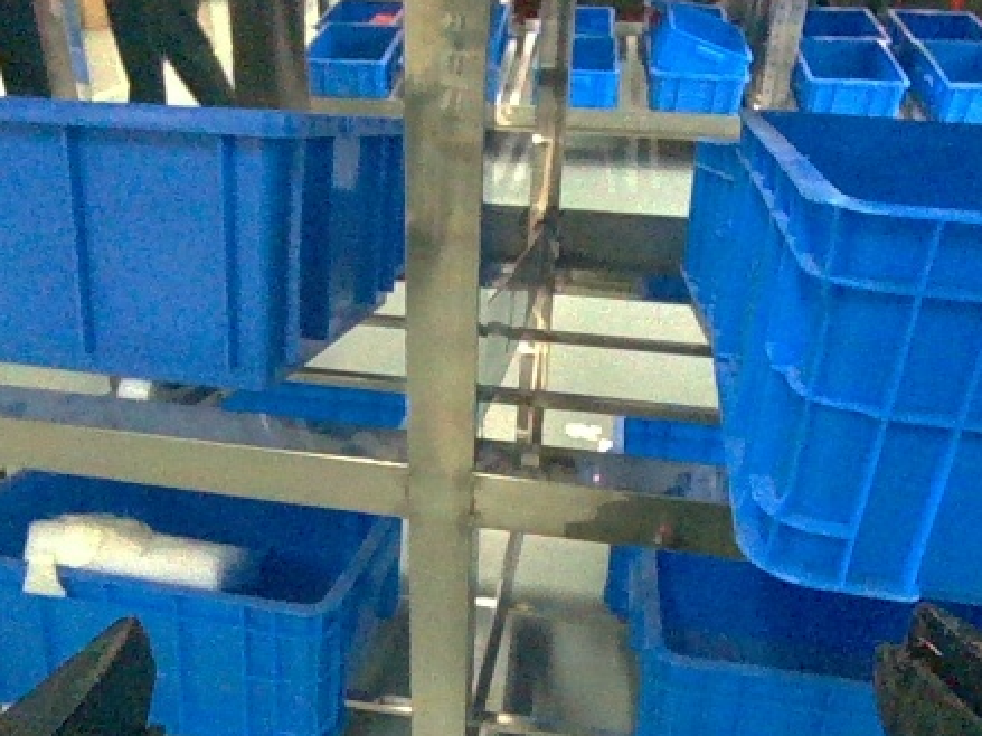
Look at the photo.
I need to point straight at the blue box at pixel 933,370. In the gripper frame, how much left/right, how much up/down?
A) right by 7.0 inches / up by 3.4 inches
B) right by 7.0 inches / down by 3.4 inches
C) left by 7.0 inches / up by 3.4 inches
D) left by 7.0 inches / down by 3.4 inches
B)
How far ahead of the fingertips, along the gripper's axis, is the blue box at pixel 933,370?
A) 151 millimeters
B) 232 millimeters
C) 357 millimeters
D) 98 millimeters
B)
